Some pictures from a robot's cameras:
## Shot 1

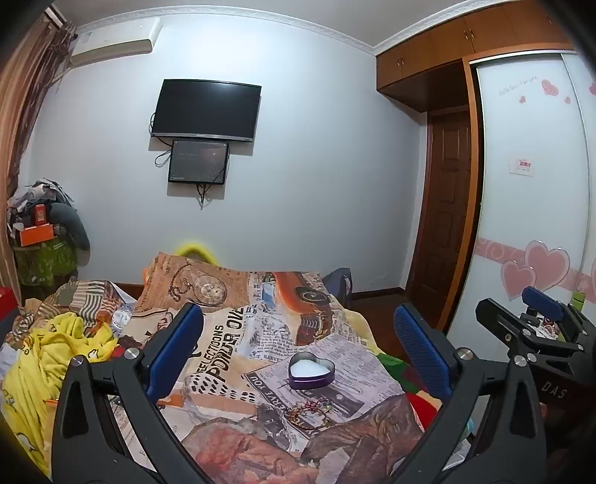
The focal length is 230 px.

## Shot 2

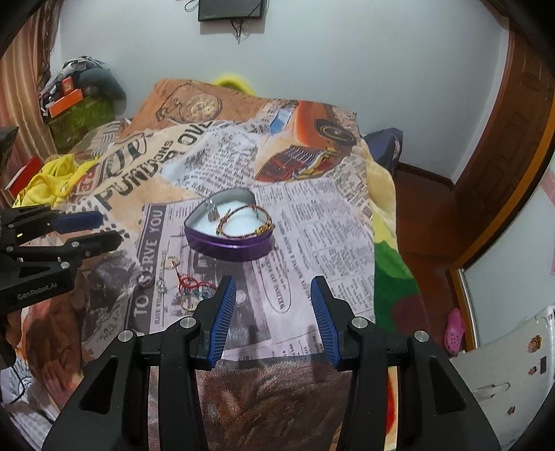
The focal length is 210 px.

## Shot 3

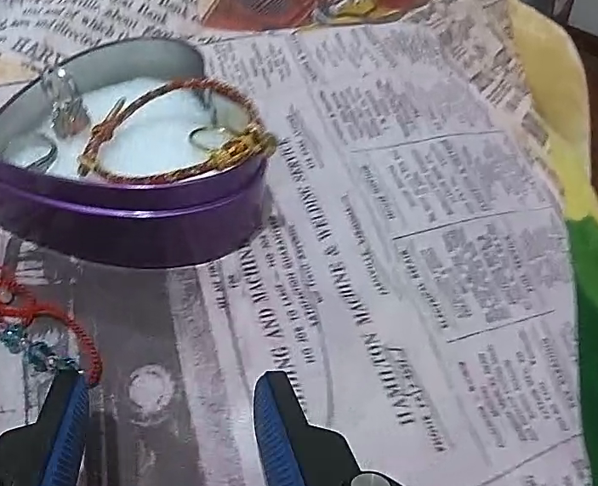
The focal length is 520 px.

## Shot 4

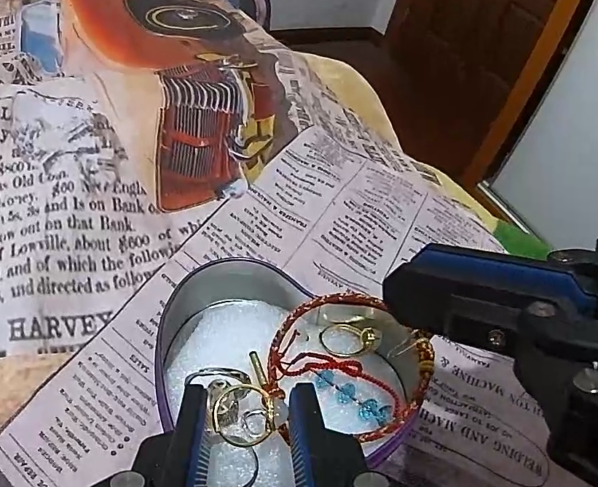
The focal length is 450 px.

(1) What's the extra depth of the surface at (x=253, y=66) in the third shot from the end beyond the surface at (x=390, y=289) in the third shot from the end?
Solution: 0.84 metres
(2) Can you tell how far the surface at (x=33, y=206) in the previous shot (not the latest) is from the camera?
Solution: 0.15 metres
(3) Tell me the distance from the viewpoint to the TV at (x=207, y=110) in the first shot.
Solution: 1.26 metres
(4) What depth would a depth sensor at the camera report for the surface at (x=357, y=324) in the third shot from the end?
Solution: 0.07 metres
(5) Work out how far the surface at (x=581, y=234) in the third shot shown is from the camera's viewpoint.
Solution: 0.22 metres
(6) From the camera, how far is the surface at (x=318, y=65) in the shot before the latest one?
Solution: 0.25 metres
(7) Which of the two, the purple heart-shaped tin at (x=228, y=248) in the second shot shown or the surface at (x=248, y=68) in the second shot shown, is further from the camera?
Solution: the surface at (x=248, y=68) in the second shot shown
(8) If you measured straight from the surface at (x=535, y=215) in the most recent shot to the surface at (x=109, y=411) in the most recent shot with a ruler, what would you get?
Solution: 1.24 metres
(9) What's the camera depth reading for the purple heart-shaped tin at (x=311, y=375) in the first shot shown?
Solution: 0.41 metres
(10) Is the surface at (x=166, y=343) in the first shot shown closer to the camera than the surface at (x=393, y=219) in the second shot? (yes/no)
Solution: yes
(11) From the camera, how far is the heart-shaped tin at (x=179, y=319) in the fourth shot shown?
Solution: 0.16 metres
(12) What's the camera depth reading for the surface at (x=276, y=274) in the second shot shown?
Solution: 0.22 metres
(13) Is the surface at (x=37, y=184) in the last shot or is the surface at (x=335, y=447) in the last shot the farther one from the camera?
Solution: the surface at (x=37, y=184) in the last shot
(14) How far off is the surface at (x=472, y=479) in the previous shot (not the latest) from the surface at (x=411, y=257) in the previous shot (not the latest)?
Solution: 0.08 metres
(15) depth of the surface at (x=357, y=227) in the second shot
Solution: 0.28 metres
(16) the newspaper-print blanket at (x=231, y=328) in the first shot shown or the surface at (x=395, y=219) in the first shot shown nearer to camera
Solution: the newspaper-print blanket at (x=231, y=328) in the first shot shown
